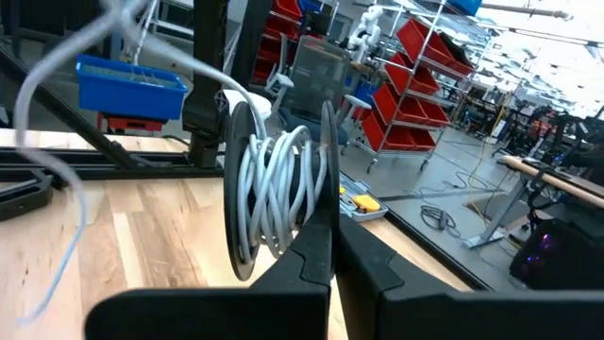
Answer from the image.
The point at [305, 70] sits 2.46 metres from the camera.
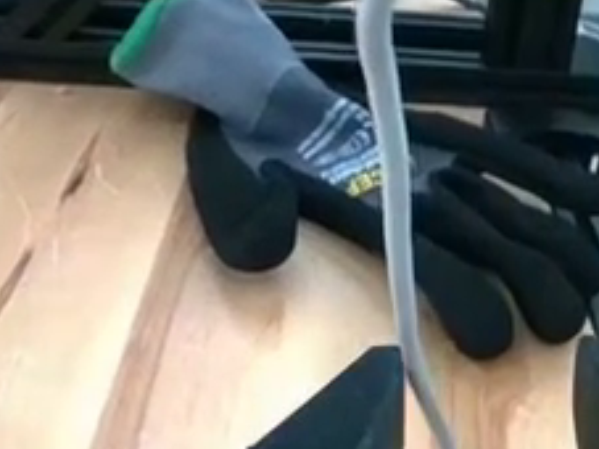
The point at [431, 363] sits 0.25 metres from the camera.
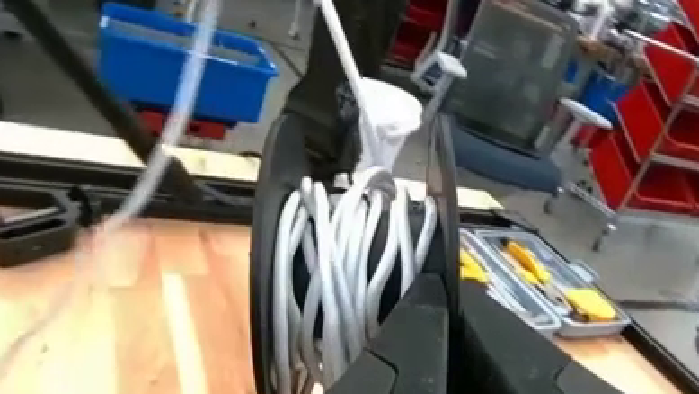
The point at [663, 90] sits 2.93 metres from the camera.
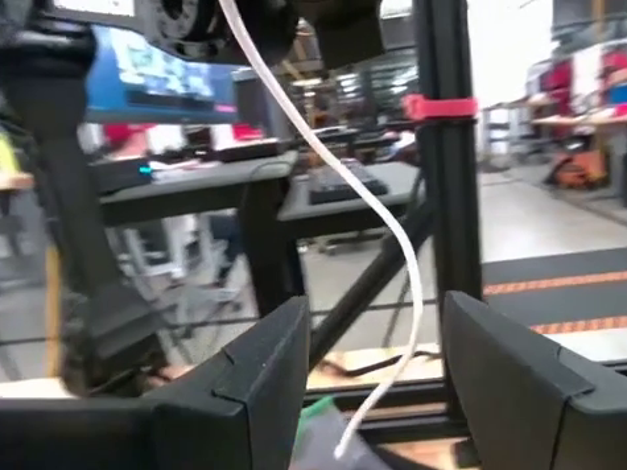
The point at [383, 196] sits 0.80 metres from the camera.
